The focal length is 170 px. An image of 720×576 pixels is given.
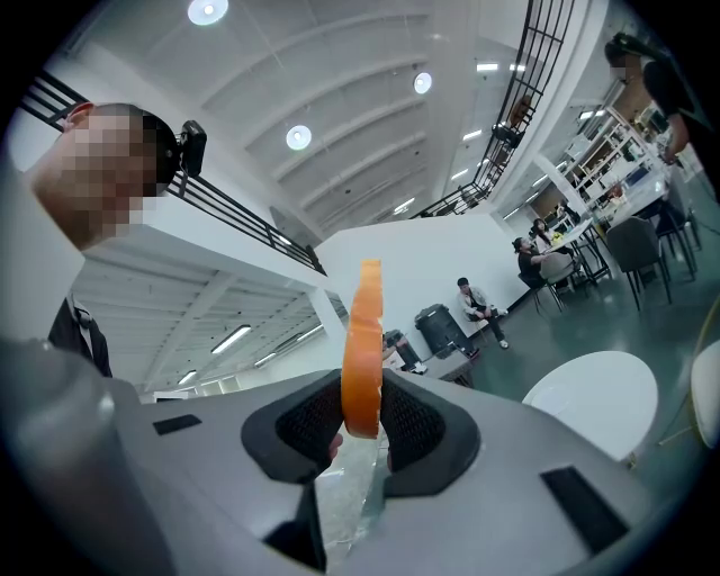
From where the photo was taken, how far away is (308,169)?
455.1 centimetres

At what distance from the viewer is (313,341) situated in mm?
5913

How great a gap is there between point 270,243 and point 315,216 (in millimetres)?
4352

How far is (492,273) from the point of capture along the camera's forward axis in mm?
2999

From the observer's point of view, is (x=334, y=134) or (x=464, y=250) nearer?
(x=464, y=250)

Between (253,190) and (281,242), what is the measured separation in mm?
1397

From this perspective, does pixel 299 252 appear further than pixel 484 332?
Yes

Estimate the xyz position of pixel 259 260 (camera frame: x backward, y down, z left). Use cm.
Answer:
(-165.8, -27.2, 108.6)

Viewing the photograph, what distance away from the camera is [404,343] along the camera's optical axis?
2.54 metres

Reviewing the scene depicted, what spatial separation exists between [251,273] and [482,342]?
3541 mm

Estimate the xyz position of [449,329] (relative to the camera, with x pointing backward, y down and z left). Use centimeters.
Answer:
(-236.3, 65.2, -133.0)

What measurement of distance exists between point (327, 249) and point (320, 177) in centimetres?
302.0

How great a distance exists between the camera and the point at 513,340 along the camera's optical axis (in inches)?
76.60

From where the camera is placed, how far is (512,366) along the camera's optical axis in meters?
1.50

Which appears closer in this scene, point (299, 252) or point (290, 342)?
point (299, 252)

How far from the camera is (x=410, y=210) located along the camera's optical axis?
361.26 inches

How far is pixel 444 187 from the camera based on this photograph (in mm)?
6809

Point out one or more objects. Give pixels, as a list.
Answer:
- slice (363, 336)
- table (591, 399)
